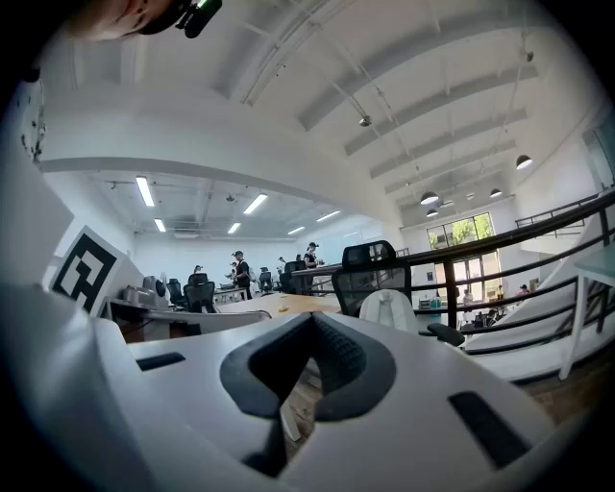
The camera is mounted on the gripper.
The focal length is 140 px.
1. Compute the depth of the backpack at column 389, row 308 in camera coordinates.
63.2 centimeters.
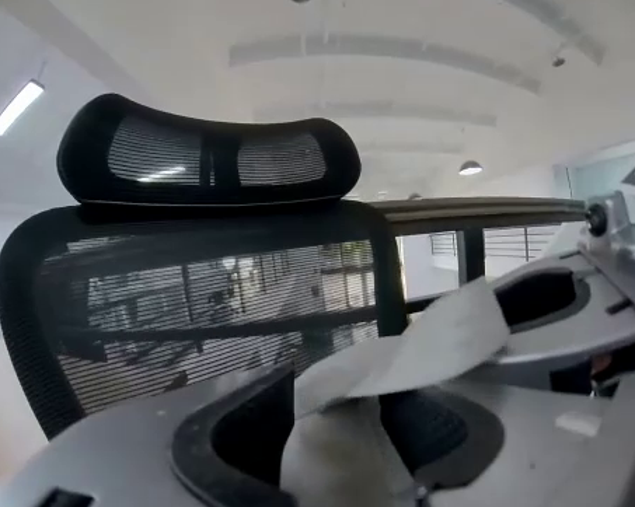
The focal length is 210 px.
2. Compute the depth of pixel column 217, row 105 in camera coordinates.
228.0 centimeters.
